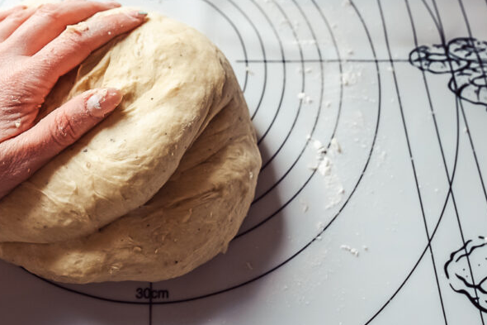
Is the kneaded dough less than 200 millimetres from the camera?
Answer:
no
Is the point at (341, 279) less than 1000 millimetres from the camera?
Answer:
yes
Is the point at (408, 53) less than 450 millimetres from the camera?
Answer:
no
Is the point at (6, 274) less than 1000 millimetres from the camera?
Answer:
yes
Is the point at (182, 222) less than 700 millimetres from the camera?
Answer:
yes
